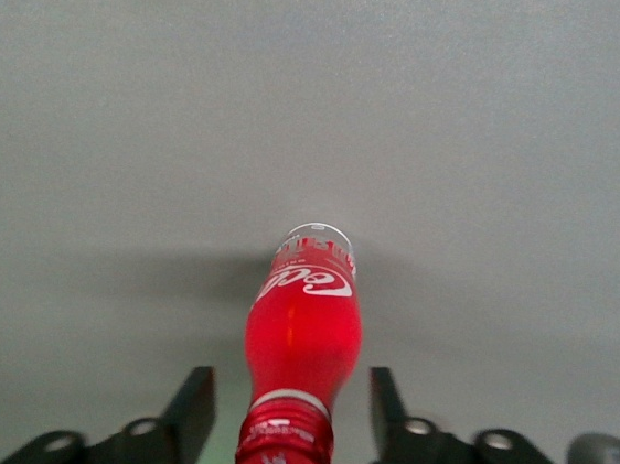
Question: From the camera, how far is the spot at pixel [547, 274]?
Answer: around 28.6 cm

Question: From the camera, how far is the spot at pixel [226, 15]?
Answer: around 25.0 cm

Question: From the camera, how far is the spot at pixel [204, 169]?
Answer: around 27.5 cm

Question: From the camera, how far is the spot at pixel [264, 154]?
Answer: around 27.1 cm

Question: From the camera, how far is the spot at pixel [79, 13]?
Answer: around 25.2 cm

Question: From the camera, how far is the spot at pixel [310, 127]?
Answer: around 26.5 cm

